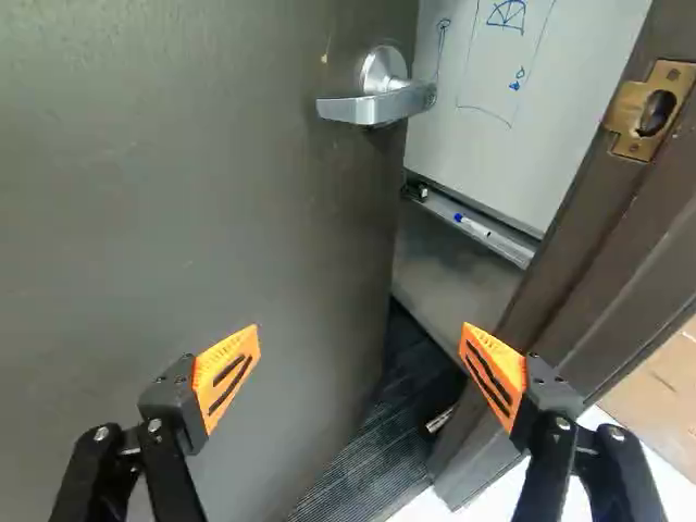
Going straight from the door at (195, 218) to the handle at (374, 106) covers 19.1 centimeters.
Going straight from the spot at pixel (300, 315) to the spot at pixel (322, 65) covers 31.8 centimeters.
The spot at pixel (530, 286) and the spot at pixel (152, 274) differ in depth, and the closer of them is the spot at pixel (152, 274).
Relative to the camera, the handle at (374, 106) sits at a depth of 23.7 centimeters.
